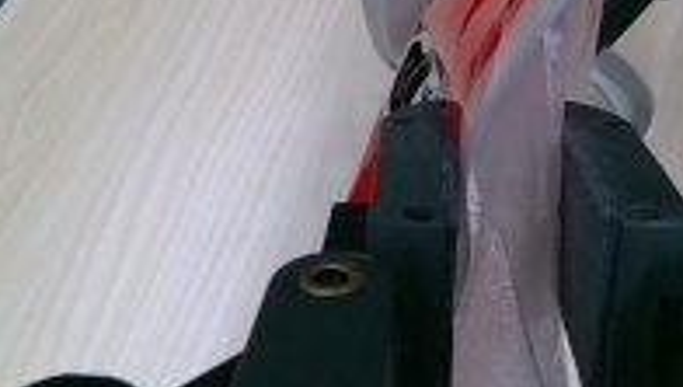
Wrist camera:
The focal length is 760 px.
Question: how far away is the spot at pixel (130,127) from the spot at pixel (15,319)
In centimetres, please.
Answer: 11.3

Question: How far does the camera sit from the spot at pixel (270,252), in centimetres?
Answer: 39.1

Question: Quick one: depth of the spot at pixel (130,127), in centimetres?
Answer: 43.2

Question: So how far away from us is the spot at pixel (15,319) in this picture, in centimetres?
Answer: 39.9

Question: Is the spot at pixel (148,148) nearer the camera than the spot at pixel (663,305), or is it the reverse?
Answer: spot at pixel (663,305)

